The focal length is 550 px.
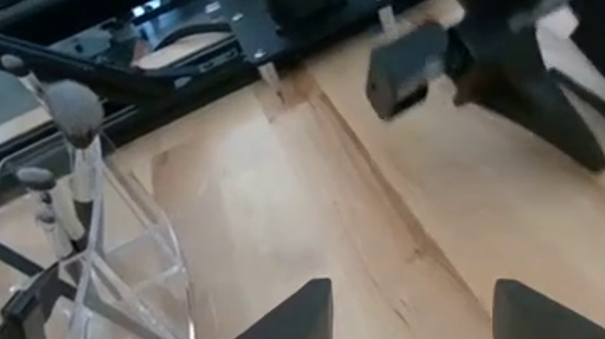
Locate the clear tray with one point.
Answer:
[105, 299]

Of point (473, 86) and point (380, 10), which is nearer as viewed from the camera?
point (473, 86)

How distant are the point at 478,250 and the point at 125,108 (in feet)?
1.08

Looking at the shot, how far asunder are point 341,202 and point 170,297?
10.5cm

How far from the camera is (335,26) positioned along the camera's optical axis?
441 millimetres

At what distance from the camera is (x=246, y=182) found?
0.36 metres

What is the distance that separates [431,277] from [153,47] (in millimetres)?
487

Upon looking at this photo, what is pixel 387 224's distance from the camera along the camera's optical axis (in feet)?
0.90

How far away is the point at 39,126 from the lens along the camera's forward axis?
1.679 feet

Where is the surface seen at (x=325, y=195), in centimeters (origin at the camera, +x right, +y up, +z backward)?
(1.4, -1.5, -31.4)

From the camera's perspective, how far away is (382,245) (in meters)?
0.26

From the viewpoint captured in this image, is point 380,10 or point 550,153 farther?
point 380,10

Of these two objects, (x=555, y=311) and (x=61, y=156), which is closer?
(x=555, y=311)

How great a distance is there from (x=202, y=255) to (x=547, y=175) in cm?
19.0

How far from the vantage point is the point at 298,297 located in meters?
0.09

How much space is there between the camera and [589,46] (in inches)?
10.37

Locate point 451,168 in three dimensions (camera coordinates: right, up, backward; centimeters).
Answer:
(8.1, 0.1, -28.8)

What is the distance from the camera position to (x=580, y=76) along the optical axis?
306mm
